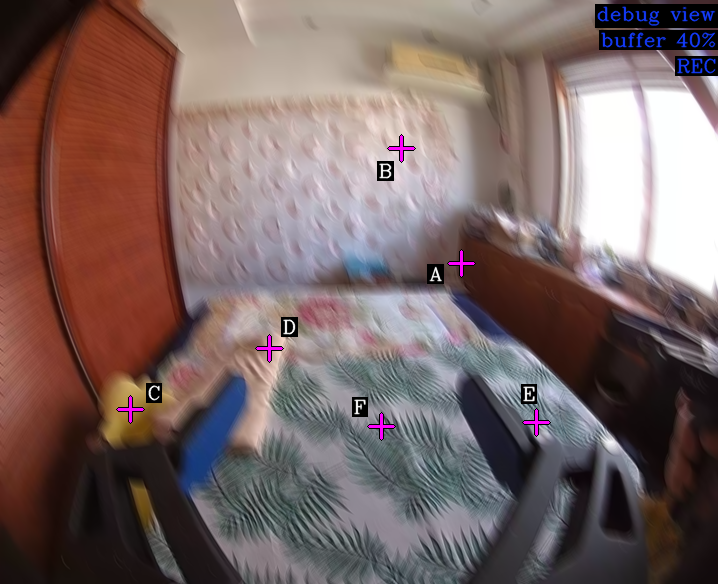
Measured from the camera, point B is 1.87 metres away.
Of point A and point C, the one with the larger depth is point A.
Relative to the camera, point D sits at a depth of 0.46 metres.
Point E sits 0.33 metres from the camera.
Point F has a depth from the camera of 0.36 metres.
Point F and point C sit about 0.47 metres from each other.
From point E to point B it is 2.06 metres.
